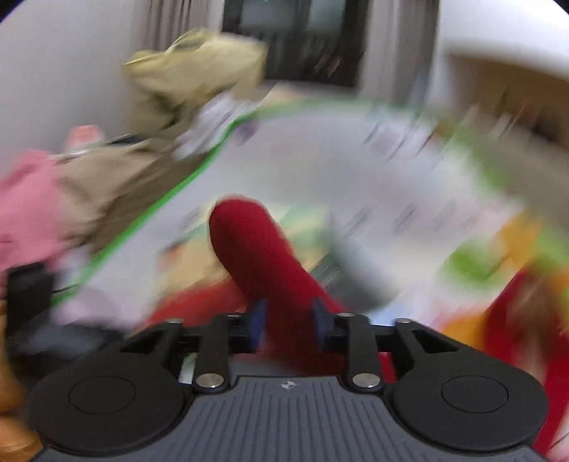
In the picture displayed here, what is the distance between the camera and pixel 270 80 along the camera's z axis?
209.7 centimetres

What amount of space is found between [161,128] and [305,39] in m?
1.961

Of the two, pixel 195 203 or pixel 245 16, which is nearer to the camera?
pixel 195 203

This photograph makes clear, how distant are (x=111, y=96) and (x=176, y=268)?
1776mm

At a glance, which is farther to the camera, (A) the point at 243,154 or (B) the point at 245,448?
(A) the point at 243,154

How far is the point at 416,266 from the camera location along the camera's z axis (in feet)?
1.521

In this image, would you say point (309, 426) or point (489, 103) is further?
point (489, 103)

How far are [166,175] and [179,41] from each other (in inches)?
24.21

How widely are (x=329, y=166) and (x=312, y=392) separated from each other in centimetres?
49.3

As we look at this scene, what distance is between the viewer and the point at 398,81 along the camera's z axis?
7.017ft

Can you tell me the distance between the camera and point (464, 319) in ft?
1.161

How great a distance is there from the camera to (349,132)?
0.510m

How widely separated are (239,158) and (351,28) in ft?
7.959

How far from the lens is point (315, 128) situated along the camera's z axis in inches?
20.06

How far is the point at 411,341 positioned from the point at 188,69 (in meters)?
0.952

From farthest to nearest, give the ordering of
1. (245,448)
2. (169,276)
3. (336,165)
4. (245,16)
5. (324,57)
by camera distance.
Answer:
(324,57) > (245,16) > (336,165) > (169,276) > (245,448)

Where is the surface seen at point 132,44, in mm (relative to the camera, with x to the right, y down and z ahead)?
(-1113, -1410, 1257)

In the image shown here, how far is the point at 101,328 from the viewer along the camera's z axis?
9.31 inches

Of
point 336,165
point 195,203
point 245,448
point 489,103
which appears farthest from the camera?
point 489,103

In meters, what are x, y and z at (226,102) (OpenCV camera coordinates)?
(-0.162, -0.363, 0.619)

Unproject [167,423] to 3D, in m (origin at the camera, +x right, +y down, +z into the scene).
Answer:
(-0.024, 0.036, 0.039)

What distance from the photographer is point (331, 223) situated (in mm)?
491

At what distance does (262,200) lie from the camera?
49.7 cm
